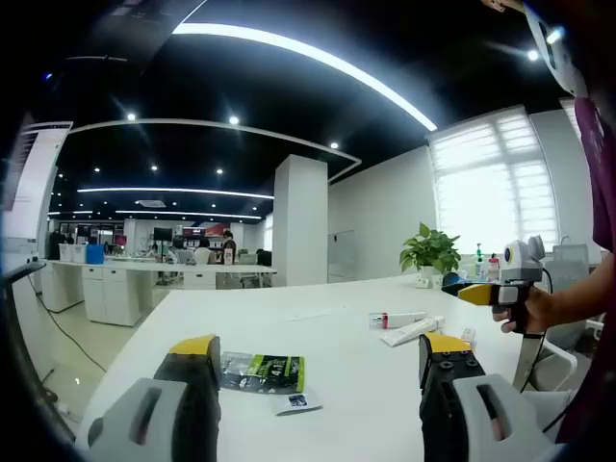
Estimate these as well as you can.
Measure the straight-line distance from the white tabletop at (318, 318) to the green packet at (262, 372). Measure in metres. Best guess: 0.34 m.
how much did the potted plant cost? can't tell from the photo
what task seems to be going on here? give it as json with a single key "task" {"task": "handling small packets and tubes on a table with grippers"}
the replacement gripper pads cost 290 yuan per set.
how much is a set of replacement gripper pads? a set costs 290 yuan.
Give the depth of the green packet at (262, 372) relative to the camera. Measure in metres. 0.27 m from the camera.
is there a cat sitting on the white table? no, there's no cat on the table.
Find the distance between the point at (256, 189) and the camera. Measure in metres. Approximately 4.81 m.
